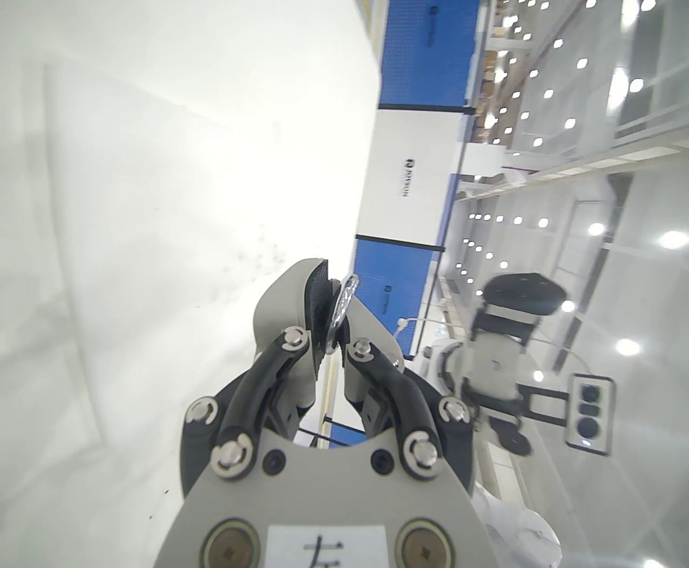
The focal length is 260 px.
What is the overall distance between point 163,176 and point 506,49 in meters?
12.28

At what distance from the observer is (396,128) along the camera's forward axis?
289.1cm

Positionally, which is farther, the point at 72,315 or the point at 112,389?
the point at 112,389

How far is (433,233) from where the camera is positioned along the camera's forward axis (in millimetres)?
3108

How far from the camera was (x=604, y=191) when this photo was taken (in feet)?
21.88

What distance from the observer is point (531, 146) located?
26.827 ft

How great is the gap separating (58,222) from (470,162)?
10635 mm

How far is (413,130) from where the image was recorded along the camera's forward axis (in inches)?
111.85

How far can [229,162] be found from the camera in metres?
0.19

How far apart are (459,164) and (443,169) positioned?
6.55 inches

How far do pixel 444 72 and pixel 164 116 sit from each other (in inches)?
136.01

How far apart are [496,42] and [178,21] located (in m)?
12.22

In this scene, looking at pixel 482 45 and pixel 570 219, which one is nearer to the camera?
pixel 482 45

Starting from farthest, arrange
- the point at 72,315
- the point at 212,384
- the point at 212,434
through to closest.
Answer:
the point at 212,384 → the point at 72,315 → the point at 212,434

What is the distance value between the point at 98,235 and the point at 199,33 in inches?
5.06

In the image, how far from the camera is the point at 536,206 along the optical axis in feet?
26.88

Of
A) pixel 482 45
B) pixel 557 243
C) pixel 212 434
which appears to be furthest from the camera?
pixel 557 243

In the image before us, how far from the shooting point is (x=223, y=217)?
19.6cm

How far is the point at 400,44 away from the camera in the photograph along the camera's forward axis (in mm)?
2599

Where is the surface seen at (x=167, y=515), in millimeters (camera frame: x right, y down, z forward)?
(-153, 209, 216)

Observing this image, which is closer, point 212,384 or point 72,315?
point 72,315

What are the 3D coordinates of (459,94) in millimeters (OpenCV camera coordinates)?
(1308, -1999, 2587)

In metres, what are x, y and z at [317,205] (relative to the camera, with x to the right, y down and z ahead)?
(-0.026, -0.118, 0.383)
